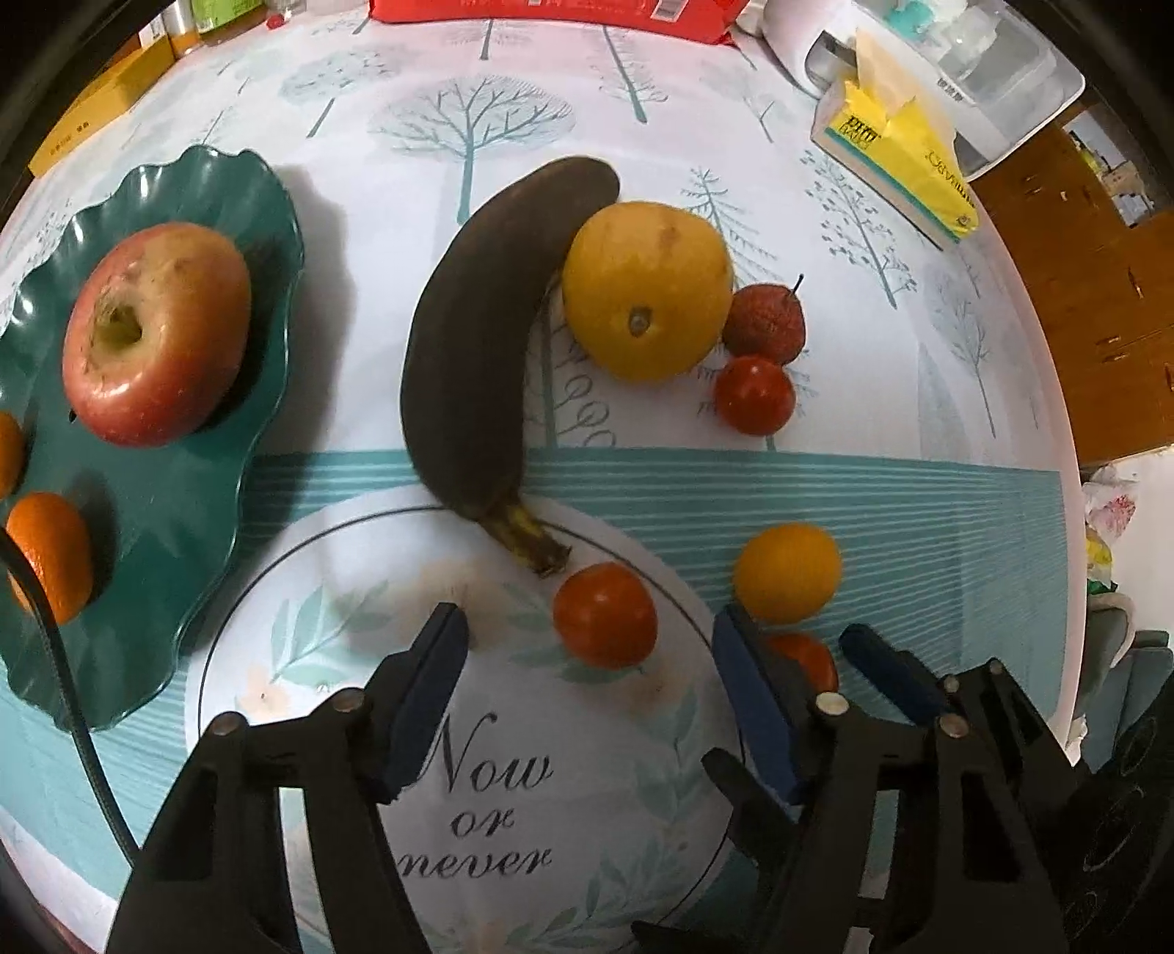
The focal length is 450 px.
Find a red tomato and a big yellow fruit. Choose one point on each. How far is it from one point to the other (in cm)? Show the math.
Red tomato: at (605, 614), depth ≈ 10.9 cm
Big yellow fruit: at (646, 273), depth ≈ 10.3 cm
Gap in the image plane ≈ 8.6 cm
Depth gap = 10.9 - 10.3 = 0.6 cm
Total distance = √(gap in the image plane² + depth gap²) = √(8.6² + 0.6²) = 8.6 cm
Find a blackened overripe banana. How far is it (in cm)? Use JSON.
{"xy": [478, 306], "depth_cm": 11.0}
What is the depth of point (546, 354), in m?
0.141
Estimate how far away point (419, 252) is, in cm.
13.7
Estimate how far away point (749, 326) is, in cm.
14.0
